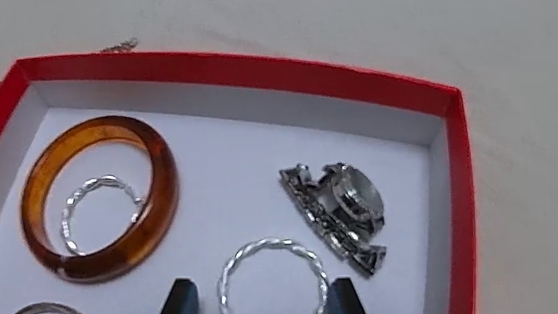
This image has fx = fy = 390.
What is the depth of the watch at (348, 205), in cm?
14.6
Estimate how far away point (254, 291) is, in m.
0.136
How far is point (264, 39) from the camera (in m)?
0.203
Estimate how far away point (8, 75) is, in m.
0.155
